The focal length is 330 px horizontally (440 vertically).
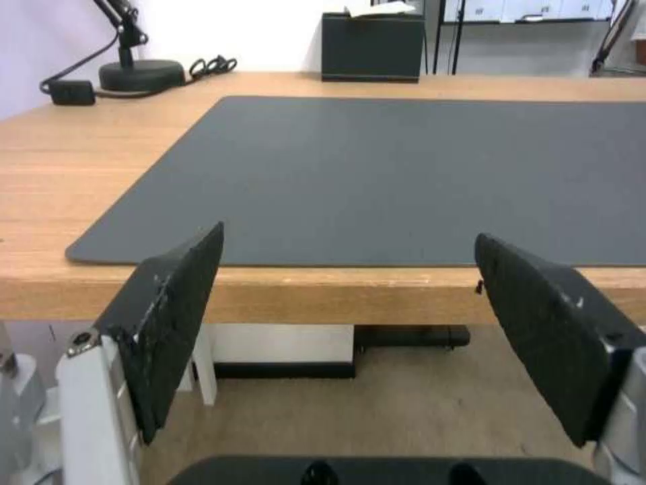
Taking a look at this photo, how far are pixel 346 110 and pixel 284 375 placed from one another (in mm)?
861

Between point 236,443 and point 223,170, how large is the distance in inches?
34.09

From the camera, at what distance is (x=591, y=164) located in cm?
34.1

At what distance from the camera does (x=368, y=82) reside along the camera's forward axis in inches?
26.27

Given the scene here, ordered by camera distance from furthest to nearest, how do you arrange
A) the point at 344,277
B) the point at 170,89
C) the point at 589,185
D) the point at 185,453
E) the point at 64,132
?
the point at 185,453 > the point at 170,89 > the point at 64,132 > the point at 589,185 > the point at 344,277

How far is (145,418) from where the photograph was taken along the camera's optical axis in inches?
3.19

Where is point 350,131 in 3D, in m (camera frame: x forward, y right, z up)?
(0.411, 0.034, 0.107)

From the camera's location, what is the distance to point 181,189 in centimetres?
28.9

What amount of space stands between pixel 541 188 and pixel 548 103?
1.057 ft

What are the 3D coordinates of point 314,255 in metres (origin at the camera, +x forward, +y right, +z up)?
(0.221, -0.006, -0.005)

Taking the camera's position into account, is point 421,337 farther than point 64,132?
Yes

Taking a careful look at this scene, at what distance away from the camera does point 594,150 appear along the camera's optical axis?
1.220ft

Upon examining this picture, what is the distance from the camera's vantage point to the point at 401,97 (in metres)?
0.558

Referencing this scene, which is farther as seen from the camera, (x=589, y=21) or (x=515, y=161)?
(x=589, y=21)

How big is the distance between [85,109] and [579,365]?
60.8 cm

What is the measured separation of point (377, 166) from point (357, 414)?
0.879 metres

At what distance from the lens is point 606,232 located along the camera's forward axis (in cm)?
24.1

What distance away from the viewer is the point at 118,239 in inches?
8.94

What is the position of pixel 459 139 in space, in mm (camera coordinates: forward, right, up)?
(390, 164, 95)

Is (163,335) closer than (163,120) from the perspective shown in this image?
Yes

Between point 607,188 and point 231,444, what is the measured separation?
1010mm

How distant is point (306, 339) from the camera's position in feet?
3.672

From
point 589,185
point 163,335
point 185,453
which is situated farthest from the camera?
point 185,453
